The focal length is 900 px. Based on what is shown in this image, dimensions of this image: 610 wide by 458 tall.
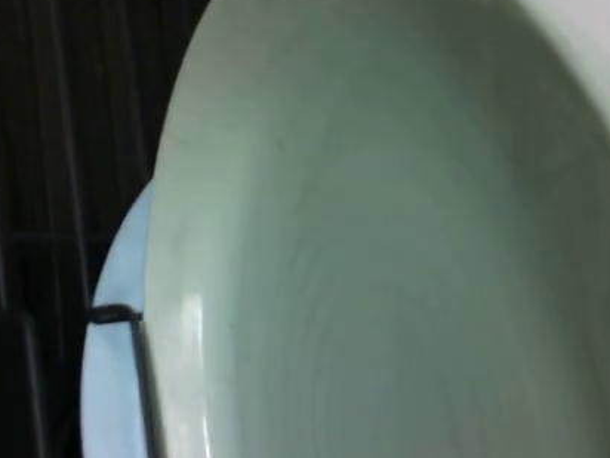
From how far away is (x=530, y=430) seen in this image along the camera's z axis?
16.5 centimetres

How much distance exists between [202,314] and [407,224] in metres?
0.087

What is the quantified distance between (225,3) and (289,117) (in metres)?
0.029

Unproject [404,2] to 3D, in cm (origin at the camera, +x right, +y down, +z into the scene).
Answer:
(1.8, -4.1, 16.7)

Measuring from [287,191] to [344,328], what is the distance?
38 mm

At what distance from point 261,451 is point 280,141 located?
0.084 m

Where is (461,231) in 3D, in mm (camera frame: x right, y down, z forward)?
(32, 1, 181)

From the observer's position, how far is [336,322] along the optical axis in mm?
216

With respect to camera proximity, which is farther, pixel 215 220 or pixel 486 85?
pixel 215 220

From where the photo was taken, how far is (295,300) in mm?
229

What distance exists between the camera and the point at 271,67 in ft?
0.689

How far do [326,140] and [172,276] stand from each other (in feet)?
0.234

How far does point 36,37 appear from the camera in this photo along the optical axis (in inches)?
13.82

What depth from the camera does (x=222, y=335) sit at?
0.839 ft

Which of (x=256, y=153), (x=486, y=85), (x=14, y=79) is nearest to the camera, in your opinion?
(x=486, y=85)

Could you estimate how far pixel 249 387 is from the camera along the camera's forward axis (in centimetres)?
24.7

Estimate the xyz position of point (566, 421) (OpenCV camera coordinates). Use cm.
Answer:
(4.7, 3.4, 15.7)

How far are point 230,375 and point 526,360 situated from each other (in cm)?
10.8

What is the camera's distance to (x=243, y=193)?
0.240m

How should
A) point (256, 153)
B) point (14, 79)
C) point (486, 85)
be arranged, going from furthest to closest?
point (14, 79) → point (256, 153) → point (486, 85)

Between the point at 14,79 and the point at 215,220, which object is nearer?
the point at 215,220

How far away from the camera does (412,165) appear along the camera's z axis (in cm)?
18.8

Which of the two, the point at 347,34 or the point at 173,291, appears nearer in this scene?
the point at 347,34
